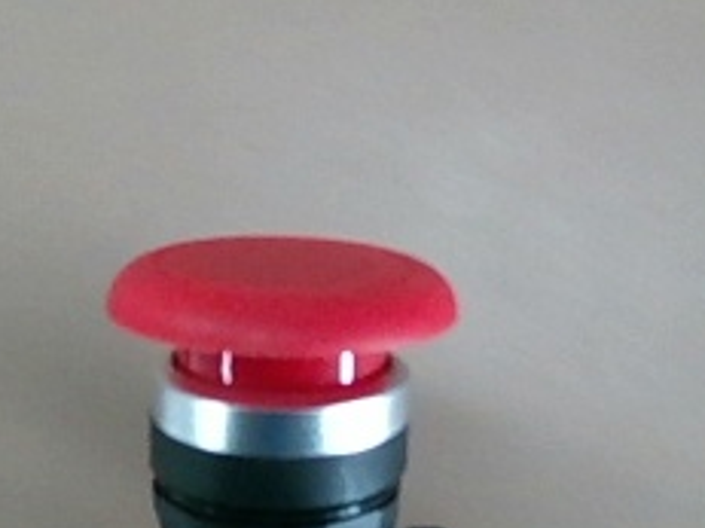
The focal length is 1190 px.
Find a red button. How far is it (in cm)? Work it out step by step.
Pixel: (282, 306)
Edges: (117, 320), (456, 311)
Apparent size = √((456 − 117)² + (320 − 311)²) = 339 px
Physical size ≈ 3.9 cm
Depth = focal length × physical size / apparent size = 1190 × 3.9 / 339 = 13.7 cm
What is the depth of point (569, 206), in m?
0.396
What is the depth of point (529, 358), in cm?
39.5
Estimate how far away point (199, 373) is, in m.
0.132
